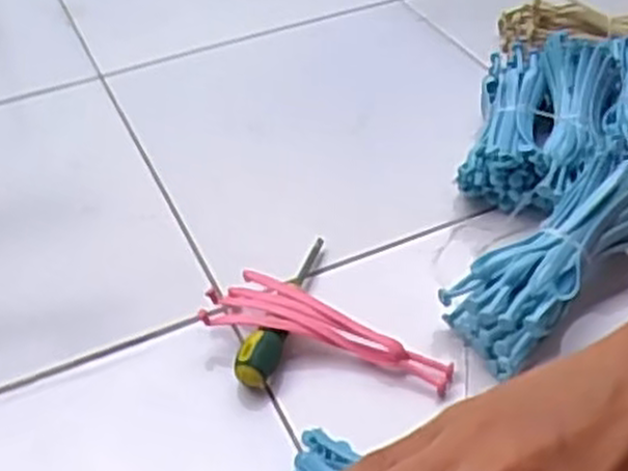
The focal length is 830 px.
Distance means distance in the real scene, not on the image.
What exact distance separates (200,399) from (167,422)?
0.03m

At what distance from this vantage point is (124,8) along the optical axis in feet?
3.80

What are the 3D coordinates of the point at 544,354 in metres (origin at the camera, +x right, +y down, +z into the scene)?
(0.173, 0.089, 0.627)

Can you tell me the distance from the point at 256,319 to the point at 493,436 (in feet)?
1.28

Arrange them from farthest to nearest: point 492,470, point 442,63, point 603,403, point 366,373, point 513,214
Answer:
point 442,63 > point 513,214 > point 366,373 > point 603,403 > point 492,470

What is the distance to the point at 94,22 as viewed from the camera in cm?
112.5

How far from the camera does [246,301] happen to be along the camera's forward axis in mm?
643

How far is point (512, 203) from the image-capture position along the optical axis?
0.72m

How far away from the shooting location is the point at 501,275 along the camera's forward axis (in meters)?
0.62

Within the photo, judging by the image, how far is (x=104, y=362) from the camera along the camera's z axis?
0.64 meters

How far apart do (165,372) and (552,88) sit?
1.451 feet

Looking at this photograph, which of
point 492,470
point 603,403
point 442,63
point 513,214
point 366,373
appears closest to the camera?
point 492,470

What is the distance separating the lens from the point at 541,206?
2.349ft

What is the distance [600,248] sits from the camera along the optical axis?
0.65m

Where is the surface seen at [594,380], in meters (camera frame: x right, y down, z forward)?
(0.089, 0.046, 0.267)

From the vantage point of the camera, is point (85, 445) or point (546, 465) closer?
point (546, 465)

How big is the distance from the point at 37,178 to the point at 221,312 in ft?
3.90

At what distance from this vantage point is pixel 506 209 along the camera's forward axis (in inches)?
28.41

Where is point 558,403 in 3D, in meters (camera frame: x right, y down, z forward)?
(0.075, 0.051, 0.256)

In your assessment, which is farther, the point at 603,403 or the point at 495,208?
the point at 495,208

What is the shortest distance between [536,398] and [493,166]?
18.31 inches

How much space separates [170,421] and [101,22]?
0.68 m

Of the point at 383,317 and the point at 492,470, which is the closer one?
the point at 492,470
